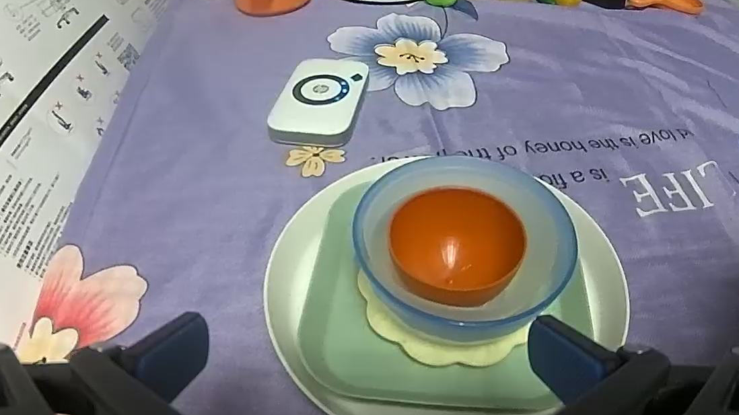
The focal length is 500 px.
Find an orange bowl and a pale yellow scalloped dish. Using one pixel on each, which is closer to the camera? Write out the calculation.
Orange bowl: at (455, 246), depth: about 24.6 cm
Pale yellow scalloped dish: at (449, 357), depth: about 21.9 cm
Comparison: 21.9 < 24.6
Answer: pale yellow scalloped dish
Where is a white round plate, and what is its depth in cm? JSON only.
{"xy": [287, 323], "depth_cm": 23.2}
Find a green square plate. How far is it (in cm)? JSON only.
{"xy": [341, 357], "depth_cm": 22.7}
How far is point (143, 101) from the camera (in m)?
0.409
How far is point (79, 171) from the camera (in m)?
0.374
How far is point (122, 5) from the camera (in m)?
0.518
